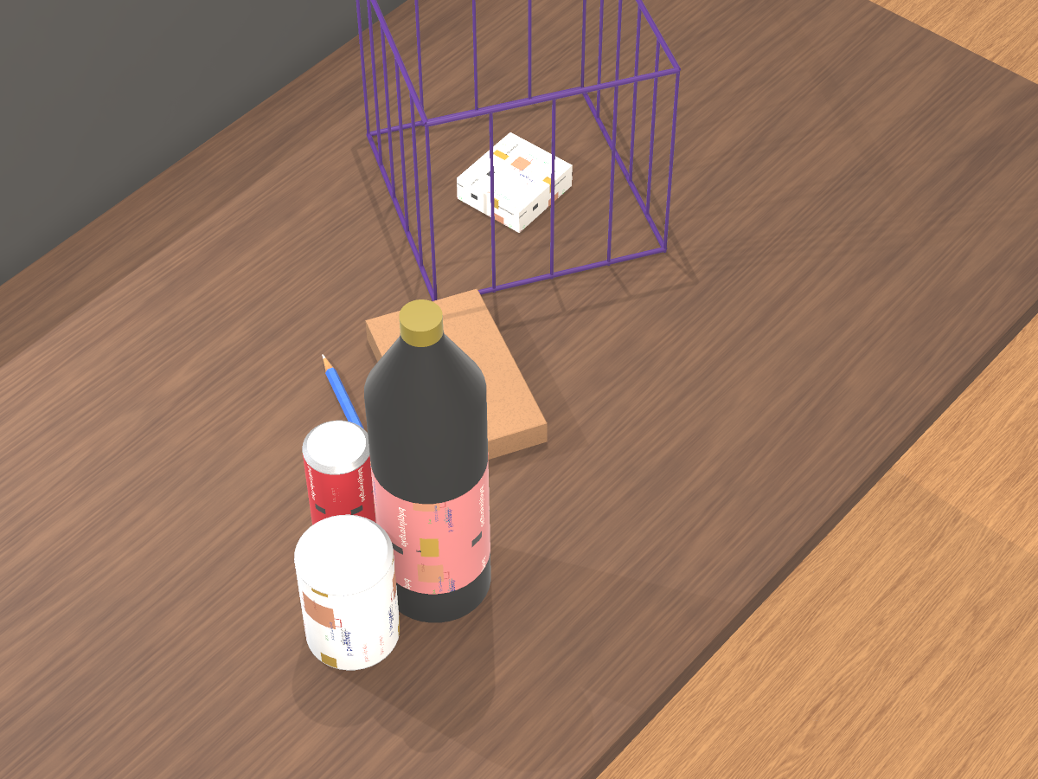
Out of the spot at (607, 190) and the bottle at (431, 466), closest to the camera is the bottle at (431, 466).
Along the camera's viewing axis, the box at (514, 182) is 1.9 m out.
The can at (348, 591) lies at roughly 1.5 m from the camera.
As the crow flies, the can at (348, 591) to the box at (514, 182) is 0.5 m.
